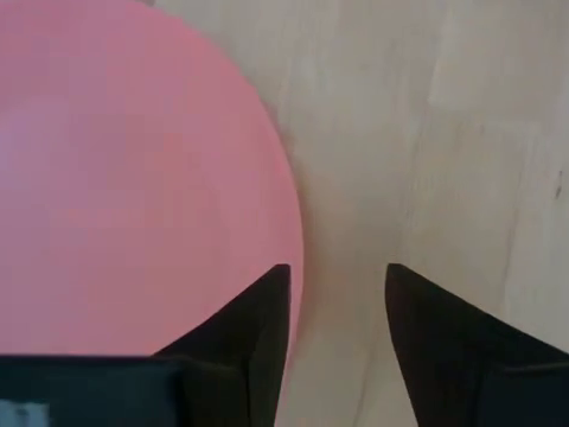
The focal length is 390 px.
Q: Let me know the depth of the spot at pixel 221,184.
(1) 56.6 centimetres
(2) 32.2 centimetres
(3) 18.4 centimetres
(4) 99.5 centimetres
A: 3
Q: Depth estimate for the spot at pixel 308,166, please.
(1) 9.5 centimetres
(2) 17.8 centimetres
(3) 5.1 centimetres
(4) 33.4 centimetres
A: 2
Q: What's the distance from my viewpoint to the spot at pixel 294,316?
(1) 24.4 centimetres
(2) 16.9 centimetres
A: 2
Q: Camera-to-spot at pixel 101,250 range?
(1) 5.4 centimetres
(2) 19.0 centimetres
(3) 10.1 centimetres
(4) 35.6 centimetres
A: 2
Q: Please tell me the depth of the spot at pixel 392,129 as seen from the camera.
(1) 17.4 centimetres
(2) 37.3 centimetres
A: 1
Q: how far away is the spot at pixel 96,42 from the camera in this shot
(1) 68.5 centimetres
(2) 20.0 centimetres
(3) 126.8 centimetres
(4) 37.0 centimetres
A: 2
